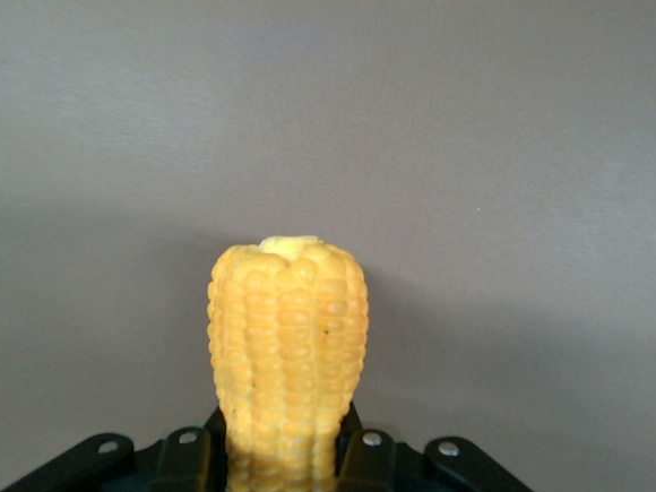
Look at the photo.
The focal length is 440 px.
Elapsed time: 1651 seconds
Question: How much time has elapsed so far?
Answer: So far, 1651 seconds have elapsed.

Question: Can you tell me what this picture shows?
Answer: A piece of yellow corn on the cob is held upright between black gripper fingers in front of a plain grey surface.

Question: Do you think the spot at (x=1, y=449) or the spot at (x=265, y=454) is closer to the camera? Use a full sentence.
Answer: Between the spot at (x=1, y=449) and the spot at (x=265, y=454), the one closer to the camera is the spot at (x=265, y=454).

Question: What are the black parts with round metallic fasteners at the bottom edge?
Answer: The gripper's fingers

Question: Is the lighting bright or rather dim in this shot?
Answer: Rather dim, with soft shadows

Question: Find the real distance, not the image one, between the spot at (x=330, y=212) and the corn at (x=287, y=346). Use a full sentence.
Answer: Measured in 3D, the distance from the spot at (x=330, y=212) to the corn at (x=287, y=346) is 6.7 cm.

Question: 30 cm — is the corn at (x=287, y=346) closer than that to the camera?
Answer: Yes

